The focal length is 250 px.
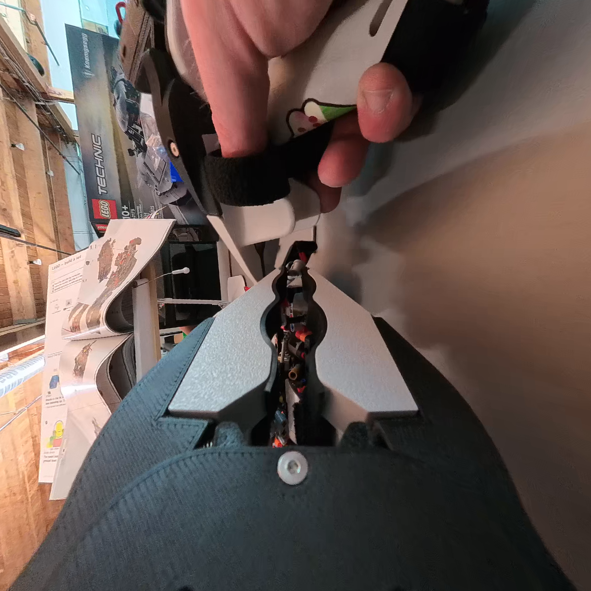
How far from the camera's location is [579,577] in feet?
0.274

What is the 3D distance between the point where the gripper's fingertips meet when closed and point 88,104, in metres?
0.653

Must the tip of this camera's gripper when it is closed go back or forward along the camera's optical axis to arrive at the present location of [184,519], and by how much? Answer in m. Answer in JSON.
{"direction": "back", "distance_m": 0.109}

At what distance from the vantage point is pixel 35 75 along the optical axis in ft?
14.984

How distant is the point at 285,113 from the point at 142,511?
13.5cm

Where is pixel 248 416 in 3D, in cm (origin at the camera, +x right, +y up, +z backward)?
(-1.3, -3.4, -6.9)

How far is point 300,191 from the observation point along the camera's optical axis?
0.143m

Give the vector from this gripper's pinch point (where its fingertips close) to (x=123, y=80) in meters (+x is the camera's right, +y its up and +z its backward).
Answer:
(-0.360, 0.435, -0.368)

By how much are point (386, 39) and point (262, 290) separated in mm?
95

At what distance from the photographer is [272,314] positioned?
0.100 meters

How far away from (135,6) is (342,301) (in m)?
0.189

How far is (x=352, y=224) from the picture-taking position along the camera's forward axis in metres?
0.172

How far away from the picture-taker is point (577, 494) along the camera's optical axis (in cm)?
8.3

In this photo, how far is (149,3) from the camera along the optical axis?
10.7 centimetres

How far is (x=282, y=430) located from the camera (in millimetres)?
190

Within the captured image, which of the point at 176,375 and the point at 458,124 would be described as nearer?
the point at 176,375

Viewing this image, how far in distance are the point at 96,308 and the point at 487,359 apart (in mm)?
485

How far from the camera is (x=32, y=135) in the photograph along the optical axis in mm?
4966

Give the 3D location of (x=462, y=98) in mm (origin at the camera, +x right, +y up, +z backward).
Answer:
(70, 82, -103)

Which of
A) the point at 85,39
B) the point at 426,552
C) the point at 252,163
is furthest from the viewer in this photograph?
the point at 85,39

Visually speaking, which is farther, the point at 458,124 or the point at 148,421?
the point at 458,124

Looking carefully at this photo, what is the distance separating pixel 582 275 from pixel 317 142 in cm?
11.9

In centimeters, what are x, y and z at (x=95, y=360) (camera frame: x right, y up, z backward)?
(-29.8, -9.7, -37.0)

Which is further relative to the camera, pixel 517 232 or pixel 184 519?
pixel 517 232

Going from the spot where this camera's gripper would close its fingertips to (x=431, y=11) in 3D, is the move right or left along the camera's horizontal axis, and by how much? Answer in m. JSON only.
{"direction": "right", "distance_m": 0.041}

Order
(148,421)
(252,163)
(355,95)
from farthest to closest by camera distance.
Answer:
1. (252,163)
2. (355,95)
3. (148,421)

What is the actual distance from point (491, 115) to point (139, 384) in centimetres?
15.3
